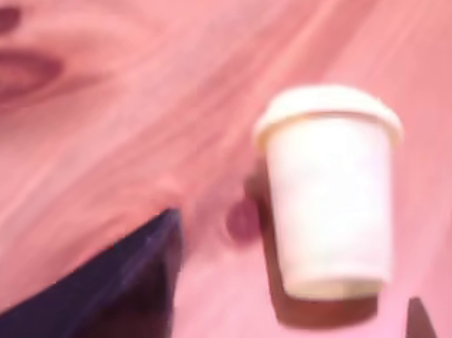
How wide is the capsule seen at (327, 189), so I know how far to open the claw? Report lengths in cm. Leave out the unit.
2.8
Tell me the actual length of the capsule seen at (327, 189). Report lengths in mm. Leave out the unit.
49
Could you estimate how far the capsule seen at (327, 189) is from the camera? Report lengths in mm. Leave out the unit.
142
